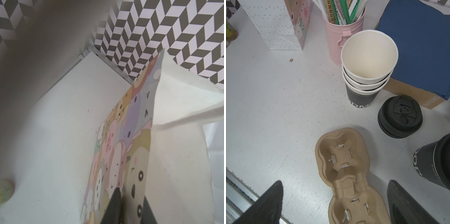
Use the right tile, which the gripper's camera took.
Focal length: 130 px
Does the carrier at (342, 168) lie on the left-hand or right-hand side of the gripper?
Right.
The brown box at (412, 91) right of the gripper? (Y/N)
Y.
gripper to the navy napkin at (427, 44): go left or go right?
Right.
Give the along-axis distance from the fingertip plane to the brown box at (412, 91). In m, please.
0.210 m.
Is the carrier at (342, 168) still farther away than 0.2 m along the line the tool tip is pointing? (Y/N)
N.
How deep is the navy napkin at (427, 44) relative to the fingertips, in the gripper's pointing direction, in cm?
26.4 cm.
